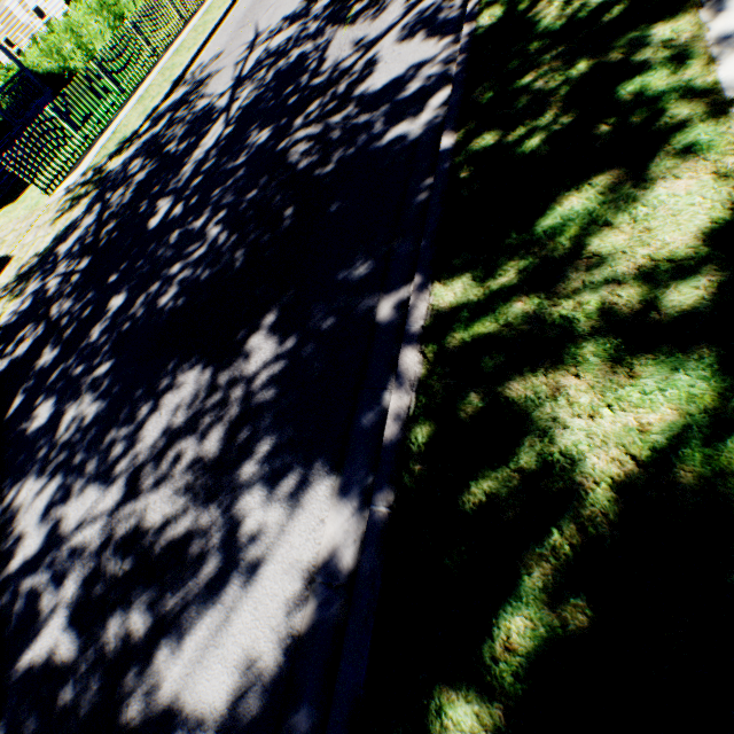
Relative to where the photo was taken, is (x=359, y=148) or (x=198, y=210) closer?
(x=359, y=148)

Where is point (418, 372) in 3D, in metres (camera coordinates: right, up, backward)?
(0.36, -0.04, -2.62)

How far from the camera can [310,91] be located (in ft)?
20.1

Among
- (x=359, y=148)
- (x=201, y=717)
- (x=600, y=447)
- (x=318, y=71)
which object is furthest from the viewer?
(x=318, y=71)

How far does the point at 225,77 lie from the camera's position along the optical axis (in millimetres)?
8812

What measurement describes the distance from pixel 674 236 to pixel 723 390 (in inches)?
40.6

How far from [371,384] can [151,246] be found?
17.0 feet

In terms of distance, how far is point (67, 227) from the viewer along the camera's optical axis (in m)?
8.70

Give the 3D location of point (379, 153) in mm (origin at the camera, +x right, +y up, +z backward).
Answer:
(143, 2545, -4367)

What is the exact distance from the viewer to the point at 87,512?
3.65 meters

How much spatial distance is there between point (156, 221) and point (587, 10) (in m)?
6.58

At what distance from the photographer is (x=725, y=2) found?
2.96 metres

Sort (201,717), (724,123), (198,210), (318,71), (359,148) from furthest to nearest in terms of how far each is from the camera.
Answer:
(318,71) → (198,210) → (359,148) → (724,123) → (201,717)

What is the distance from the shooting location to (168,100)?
34.2 ft

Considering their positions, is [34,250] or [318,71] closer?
[318,71]

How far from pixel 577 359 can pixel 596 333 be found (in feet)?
0.68

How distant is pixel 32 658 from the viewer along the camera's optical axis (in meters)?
3.09

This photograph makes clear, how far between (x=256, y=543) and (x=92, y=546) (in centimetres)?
191

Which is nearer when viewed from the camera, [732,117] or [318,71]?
[732,117]

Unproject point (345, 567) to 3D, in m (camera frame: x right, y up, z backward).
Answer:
(-0.13, -1.27, -2.33)

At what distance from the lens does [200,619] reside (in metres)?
2.60

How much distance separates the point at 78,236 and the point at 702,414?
34.4 ft

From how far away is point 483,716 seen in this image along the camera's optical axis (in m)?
1.65
